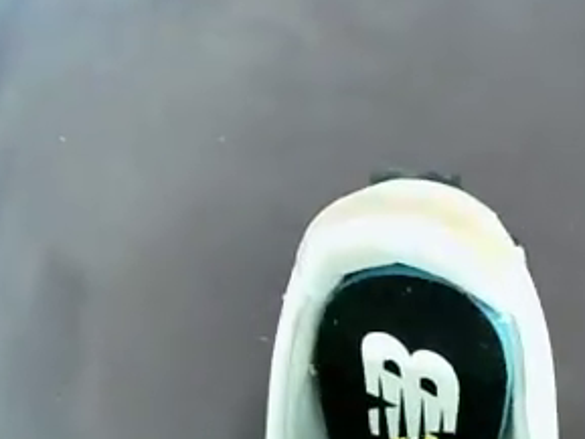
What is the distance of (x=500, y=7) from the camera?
0.210 m

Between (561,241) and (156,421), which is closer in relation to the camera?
(561,241)

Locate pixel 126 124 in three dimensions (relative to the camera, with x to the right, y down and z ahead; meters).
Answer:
(-0.119, -0.067, 0.280)

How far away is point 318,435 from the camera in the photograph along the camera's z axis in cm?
12.5

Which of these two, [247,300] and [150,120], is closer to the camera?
[247,300]

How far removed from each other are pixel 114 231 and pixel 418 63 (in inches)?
8.18

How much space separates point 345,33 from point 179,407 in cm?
23.3

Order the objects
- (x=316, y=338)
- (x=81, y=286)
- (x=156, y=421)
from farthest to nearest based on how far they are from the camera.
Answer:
(x=81, y=286) → (x=156, y=421) → (x=316, y=338)

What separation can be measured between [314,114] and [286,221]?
6.0 centimetres

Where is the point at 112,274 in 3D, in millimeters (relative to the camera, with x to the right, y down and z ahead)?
(-117, 30, 257)

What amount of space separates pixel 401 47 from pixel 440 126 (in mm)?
55

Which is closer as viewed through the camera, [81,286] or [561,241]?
[561,241]

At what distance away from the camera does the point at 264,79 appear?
0.247 m

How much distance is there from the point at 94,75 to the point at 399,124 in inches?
9.85

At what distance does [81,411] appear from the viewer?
9.85 inches

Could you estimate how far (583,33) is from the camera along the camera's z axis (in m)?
0.190

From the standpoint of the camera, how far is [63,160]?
0.299 metres

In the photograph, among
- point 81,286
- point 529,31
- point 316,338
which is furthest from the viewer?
point 81,286

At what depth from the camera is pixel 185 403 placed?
0.727ft

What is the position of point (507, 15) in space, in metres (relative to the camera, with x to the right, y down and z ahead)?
(0.114, -0.125, 0.208)

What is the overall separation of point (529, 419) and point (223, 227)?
17.8cm

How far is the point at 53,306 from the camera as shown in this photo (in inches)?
10.81

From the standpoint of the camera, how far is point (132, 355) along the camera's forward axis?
9.46 inches
